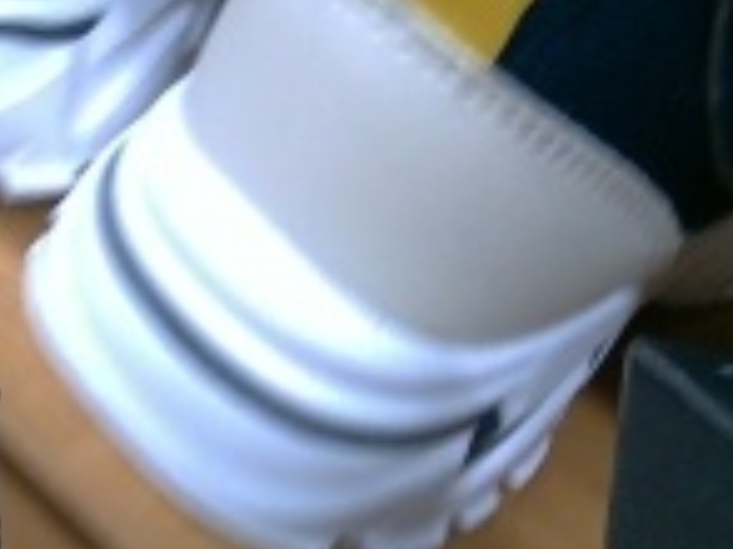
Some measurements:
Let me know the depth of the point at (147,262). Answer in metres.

0.149 m

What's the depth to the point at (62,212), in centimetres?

16.5 cm

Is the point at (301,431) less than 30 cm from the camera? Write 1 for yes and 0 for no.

1

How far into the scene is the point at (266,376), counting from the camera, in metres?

0.145 m

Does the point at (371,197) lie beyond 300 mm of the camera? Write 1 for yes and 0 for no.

0

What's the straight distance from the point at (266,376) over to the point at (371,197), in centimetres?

2.8 cm

